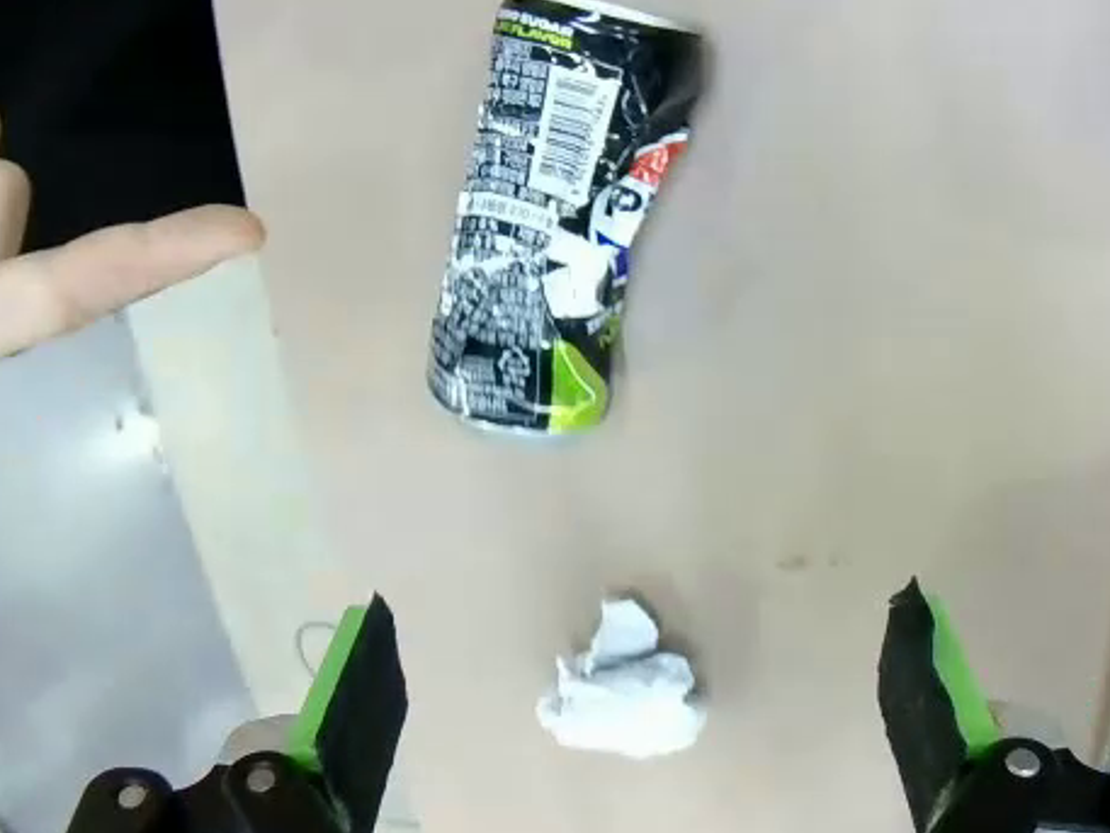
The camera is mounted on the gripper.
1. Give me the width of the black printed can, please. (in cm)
About 4.7 cm
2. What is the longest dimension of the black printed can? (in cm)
About 10.6 cm
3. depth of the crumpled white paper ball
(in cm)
About 26.1 cm
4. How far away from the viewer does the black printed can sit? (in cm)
About 21.3 cm
